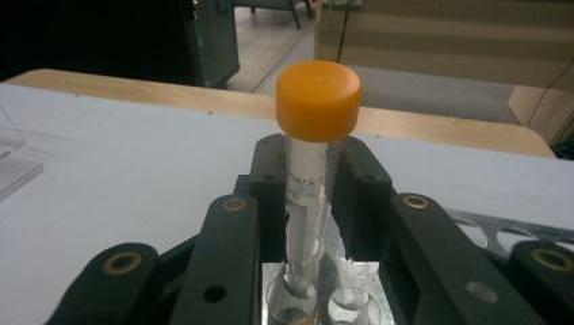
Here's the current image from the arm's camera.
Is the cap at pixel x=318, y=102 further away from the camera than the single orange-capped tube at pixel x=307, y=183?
no
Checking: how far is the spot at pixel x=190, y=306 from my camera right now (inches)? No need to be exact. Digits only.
2
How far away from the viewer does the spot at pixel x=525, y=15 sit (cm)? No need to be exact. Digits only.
112
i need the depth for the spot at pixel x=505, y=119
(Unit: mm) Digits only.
1677
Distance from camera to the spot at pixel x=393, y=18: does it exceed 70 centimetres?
yes
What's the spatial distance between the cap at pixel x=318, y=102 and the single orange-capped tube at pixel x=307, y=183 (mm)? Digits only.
28
